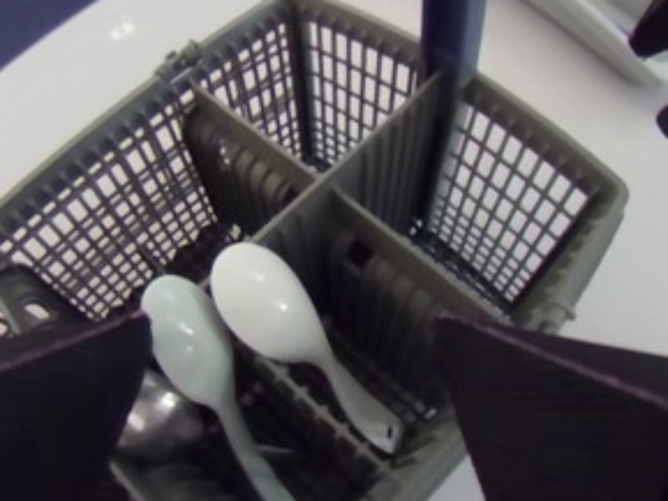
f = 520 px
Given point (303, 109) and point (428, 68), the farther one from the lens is point (303, 109).
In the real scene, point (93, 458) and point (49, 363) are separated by 25 mm, point to point.
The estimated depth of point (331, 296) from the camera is 210 mm.
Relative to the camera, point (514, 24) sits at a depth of 345 mm.
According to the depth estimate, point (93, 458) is 84 mm from the camera.
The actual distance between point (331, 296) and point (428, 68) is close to 96 mm.
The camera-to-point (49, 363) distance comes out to 70 mm.
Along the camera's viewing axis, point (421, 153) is 201 mm out.
